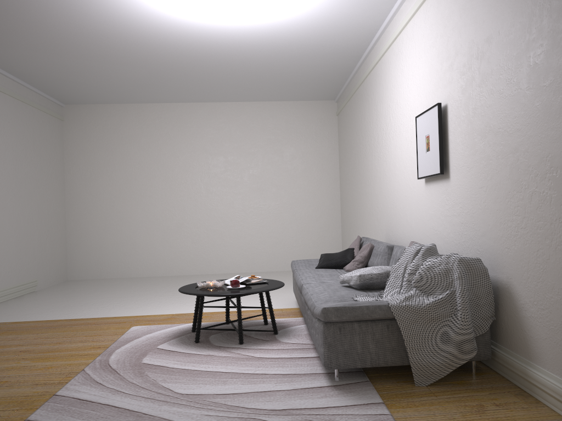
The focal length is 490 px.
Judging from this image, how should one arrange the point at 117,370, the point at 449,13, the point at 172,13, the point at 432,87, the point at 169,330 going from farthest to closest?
the point at 172,13 → the point at 169,330 → the point at 432,87 → the point at 449,13 → the point at 117,370

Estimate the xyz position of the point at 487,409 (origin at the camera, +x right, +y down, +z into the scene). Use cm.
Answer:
(99, 105, 258)

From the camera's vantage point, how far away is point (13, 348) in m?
4.16

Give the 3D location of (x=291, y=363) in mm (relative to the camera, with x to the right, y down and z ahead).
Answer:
(-65, 1080, 3436)

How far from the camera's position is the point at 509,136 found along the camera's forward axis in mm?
2923

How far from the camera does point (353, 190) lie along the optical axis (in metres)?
7.95

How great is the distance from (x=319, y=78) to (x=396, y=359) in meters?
5.62

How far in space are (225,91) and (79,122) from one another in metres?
2.87

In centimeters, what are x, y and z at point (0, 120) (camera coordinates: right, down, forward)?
(-416, -126, 674)

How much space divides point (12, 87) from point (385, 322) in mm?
6741

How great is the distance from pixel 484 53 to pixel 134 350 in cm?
343

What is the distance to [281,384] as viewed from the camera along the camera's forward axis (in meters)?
3.02

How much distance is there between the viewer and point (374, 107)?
6.33 m

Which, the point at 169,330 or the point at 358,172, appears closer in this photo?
the point at 169,330

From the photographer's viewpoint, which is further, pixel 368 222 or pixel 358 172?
pixel 358 172

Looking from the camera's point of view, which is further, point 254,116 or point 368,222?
point 254,116

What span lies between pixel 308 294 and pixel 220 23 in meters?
3.25

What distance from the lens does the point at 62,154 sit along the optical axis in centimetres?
884

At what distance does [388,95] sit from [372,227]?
186 centimetres

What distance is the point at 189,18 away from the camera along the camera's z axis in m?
5.21

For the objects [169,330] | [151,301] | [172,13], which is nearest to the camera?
[169,330]

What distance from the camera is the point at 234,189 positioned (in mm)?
9126

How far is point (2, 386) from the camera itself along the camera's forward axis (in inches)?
126
